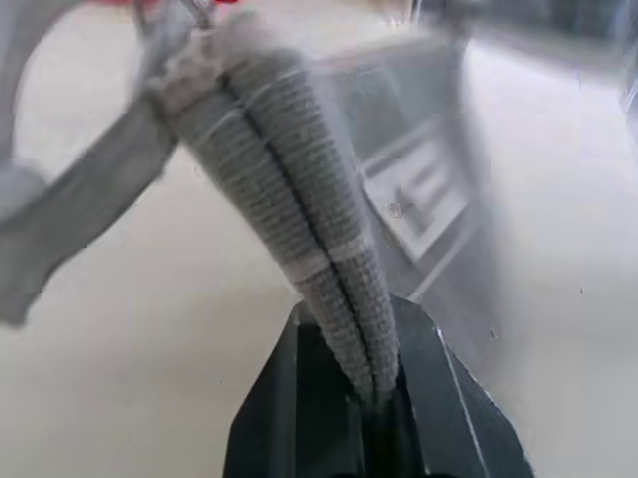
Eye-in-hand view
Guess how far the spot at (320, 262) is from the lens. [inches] The spot at (320, 262) has a depth from the camera of 2.4 inches.
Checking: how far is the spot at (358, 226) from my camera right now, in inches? In camera coordinates, the spot at (358, 226) has a depth of 2.4 inches.
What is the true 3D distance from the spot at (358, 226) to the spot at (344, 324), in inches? The distance from the spot at (358, 226) to the spot at (344, 324) is 0.4 inches.
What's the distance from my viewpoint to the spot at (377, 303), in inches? Relative to the camera, the spot at (377, 303) sits at a depth of 2.5 inches.
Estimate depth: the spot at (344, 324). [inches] From where the picture was taken, the spot at (344, 324) is about 2.5 inches away.
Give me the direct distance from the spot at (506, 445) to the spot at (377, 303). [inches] The 3D distance between the spot at (506, 445) and the spot at (377, 303) comes to 0.8 inches.
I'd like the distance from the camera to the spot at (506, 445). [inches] The spot at (506, 445) is at a depth of 2.4 inches.
